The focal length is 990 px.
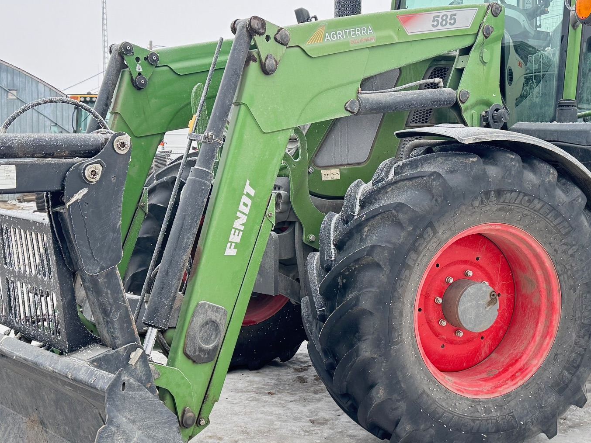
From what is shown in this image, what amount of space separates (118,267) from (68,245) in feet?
0.52

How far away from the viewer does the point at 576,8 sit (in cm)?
443

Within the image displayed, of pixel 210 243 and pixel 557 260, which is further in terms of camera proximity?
pixel 557 260

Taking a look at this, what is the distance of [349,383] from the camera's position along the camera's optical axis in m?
3.64

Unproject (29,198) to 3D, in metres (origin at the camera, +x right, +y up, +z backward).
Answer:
(-5.14, 0.44, -19.01)

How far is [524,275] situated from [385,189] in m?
0.81

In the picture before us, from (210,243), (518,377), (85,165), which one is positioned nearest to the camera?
(85,165)

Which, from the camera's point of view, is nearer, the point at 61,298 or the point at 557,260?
the point at 61,298

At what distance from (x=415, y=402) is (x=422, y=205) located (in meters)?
0.73

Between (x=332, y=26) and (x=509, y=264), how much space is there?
4.13 ft

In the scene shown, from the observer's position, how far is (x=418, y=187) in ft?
12.3

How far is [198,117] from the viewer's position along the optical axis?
13.2ft

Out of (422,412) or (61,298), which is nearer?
(61,298)

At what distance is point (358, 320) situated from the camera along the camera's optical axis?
3.59 metres

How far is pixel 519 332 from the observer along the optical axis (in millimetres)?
4190

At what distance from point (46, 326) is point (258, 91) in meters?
1.12

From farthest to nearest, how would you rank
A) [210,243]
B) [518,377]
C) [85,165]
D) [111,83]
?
[111,83], [518,377], [210,243], [85,165]

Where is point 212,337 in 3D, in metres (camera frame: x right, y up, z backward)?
(-0.28, -0.39, -3.33)

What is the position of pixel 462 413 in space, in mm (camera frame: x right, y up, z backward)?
(640, -735, -3812)

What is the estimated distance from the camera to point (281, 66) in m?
3.69

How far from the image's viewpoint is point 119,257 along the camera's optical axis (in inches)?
113

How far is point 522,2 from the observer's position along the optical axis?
496 centimetres

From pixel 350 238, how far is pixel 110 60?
1.79 m
